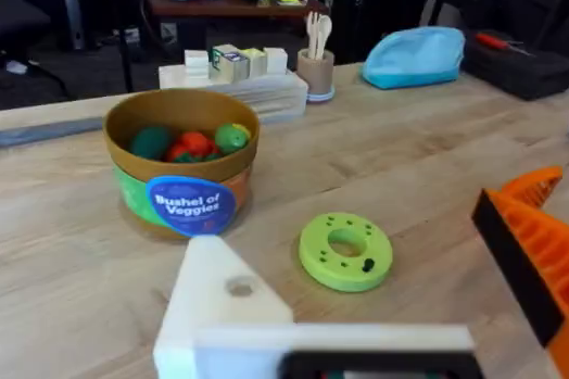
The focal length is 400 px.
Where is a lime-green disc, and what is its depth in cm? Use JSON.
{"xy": [352, 270], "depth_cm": 35.0}
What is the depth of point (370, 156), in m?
0.54
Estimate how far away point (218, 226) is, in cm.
37.1
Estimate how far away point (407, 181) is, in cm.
50.1
